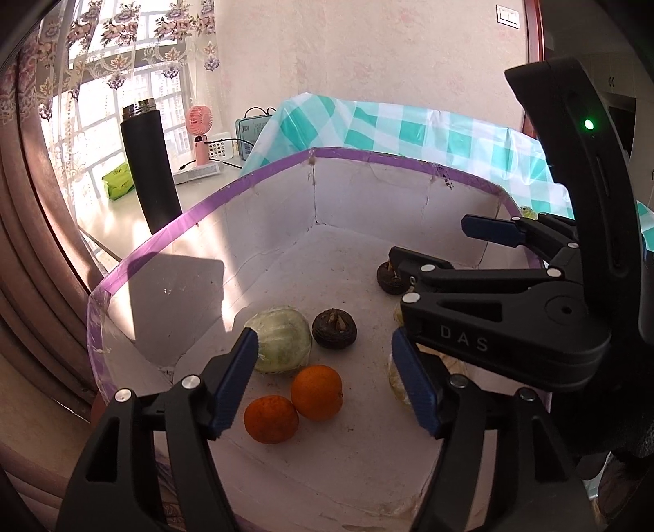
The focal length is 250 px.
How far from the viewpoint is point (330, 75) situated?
80.5 cm

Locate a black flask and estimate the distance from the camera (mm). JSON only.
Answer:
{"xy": [151, 172], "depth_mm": 284}

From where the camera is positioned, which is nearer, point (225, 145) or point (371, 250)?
point (371, 250)

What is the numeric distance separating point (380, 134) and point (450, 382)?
531 millimetres

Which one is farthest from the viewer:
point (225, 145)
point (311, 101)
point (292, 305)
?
point (225, 145)

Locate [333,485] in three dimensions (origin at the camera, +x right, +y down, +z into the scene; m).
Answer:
(0.005, 0.153, 0.129)

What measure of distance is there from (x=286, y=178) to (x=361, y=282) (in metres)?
0.150

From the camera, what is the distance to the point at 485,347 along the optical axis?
7.1 centimetres

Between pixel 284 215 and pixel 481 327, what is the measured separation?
0.270 metres

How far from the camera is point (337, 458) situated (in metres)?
0.145

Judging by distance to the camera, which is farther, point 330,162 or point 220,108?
point 220,108

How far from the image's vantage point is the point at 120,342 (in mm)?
130

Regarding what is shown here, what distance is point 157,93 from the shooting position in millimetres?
737

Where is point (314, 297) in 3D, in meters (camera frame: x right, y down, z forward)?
(-0.012, 0.030, 0.268)

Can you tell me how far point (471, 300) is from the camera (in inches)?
3.13

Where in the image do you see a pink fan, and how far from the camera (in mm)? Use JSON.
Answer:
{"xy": [200, 131], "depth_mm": 559}

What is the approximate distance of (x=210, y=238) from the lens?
0.709 ft

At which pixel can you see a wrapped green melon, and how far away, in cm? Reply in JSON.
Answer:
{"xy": [280, 344], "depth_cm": 18.5}

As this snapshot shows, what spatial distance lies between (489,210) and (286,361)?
258mm

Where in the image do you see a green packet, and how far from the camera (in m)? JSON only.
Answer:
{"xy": [118, 184], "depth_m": 0.529}

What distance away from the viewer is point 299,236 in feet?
1.140
